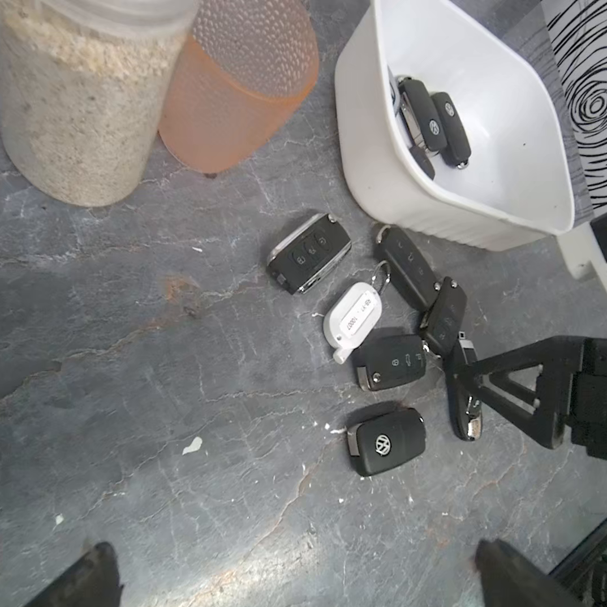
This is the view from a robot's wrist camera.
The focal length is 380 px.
### If a pointer moved straight across the picture from right to left, would it pass the orange cup before the black car key @ x=386, y=442?
no

### Compared with the orange cup, which side edge of the frame is the chrome-edged car key @ x=439, y=326 farther from, right or left?
left

### Is the claim 'the orange cup is nearer the camera than the chrome-edged car key @ x=439, y=326' false?
no

### Which wording, farther from or closer to, turns 'the black car key @ x=386, y=442 is ___ the lens than the orange cup' into an incorrect statement?
closer to

### Suppose a half-photo thumbnail must include the chrome-edged car key @ x=439, y=326. Which half, left or right, should it show?
right

